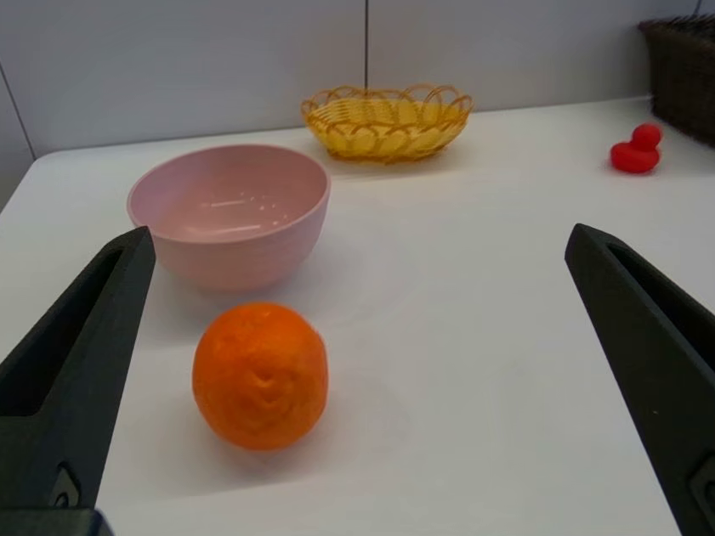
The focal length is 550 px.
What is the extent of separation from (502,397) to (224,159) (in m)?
0.292

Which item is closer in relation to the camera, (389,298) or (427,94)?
(389,298)

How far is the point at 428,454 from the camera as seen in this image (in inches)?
12.07

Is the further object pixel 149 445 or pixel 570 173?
pixel 570 173

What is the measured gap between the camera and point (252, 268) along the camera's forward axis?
0.369 meters

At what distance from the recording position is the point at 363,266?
44.6 cm

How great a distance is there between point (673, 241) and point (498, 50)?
0.328 meters

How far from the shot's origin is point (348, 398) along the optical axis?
33.8 cm

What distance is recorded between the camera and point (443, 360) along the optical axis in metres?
0.364

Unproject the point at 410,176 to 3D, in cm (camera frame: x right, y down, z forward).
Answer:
(5.4, -9.5, 57.1)

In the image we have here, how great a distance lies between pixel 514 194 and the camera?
0.538 meters

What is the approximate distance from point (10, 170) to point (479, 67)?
584 millimetres

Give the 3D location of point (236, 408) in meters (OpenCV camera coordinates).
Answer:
(-0.060, 0.070, 0.270)

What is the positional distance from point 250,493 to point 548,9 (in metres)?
0.627

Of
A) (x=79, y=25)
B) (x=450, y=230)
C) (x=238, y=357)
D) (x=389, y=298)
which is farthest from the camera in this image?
(x=79, y=25)

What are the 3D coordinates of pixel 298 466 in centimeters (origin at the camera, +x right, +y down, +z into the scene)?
(-3.3, 11.0, 30.0)

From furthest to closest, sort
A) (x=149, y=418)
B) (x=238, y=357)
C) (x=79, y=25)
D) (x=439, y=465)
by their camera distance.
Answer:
(x=79, y=25) → (x=149, y=418) → (x=439, y=465) → (x=238, y=357)

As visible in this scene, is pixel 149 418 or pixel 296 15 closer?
pixel 149 418

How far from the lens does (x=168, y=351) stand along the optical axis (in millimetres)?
371

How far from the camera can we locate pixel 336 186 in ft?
1.816

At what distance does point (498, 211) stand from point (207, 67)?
0.365 meters

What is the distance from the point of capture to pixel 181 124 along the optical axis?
0.648 m

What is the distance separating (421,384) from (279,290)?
13.8 cm
